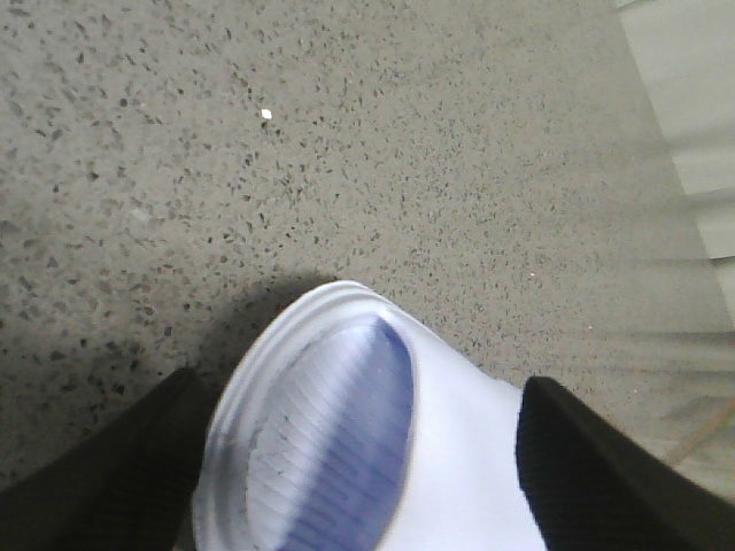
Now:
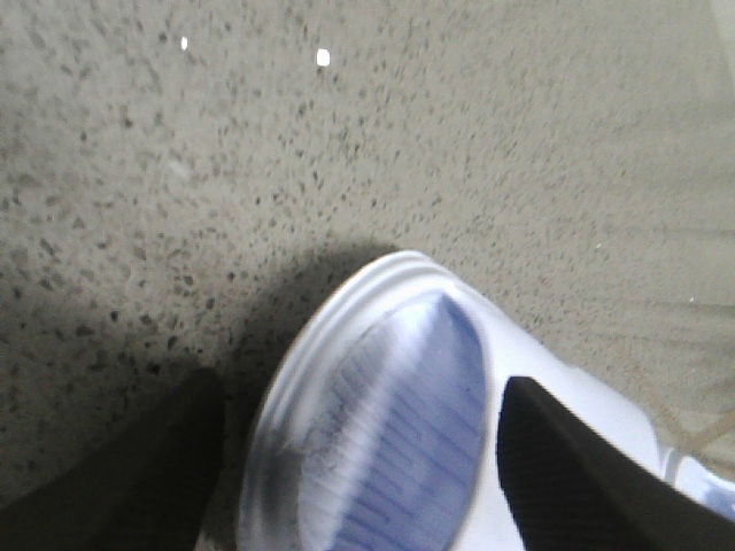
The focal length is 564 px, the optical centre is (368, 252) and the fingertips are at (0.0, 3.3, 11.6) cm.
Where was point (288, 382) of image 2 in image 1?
[236, 393]
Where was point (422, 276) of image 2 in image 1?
[357, 301]
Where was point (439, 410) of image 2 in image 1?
[379, 423]
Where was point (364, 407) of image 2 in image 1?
[308, 419]
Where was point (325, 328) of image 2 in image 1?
[268, 347]
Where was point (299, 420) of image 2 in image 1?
[245, 424]
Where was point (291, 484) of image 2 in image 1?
[239, 479]
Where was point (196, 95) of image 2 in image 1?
[154, 150]
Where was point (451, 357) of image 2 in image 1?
[391, 376]
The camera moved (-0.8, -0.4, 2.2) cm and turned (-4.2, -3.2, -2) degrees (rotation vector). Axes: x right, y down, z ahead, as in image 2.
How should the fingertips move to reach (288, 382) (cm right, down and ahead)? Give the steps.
Match in image 1: (236, 393)
Lens distortion: small
Corrected for the turn = (236, 393) rotated by (4.2, 3.2, 2) degrees = (267, 344)
Shift in y = 344 - 382 = -38 px
Pixels from centre = 344 - 252 = 92 px
Depth = (focal length × move down - pixels from centre × move ahead) / shift = (564 × (-0.4) - 92 × 2.2) / (-38) = (-225.6 - 202.4) / (-38) = -428 / (-38) = 11.3 cm
Right of the camera = (x - centre x) × depth / focal length = (288 - 368) × 11.3 / 564 = -1.6 cm
Down from the camera = (y - centre y) × depth / focal length = (382 - 252) × 11.3 / 564 = 2.6 cm
From the fingertips = (right, down, depth) - fingertips = (-1.6, 2.6, 11.3) - (0.0, 3.3, 11.6) = (-1.6, -0.7, -0.3) cm
Between the fingers? yes
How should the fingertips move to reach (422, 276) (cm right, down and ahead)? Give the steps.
Match in image 1: (357, 301)
Lens distortion: small
Corrected for the turn = (357, 301) rotated by (4.2, 3.2, 2) degrees = (388, 260)
Shift in x = 388 - 422 = -34 px
Pixels from centre = 388 - 368 = 20 px
Depth = (focal length × move right - pixels from centre × move ahead) / shift = (564 × (-0.8) - 20 × 2.2) / (-34) = (-451.2 - 44) / (-34) = -495.2 / (-34) = 14.6 cm
Right of the camera = (x - centre x) × depth / focal length = (422 - 368) × 14.6 / 564 = 1.4 cm
Down from the camera = (y - centre y) × depth / focal length = (276 - 252) × 14.6 / 564 = 0.6 cm
From the fingertips = (right, down, depth) - fingertips = (1.4, 0.6, 14.6) - (0.0, 3.3, 11.6) = (1.4, -2.7, 3.0) cm
Between the fingers? no
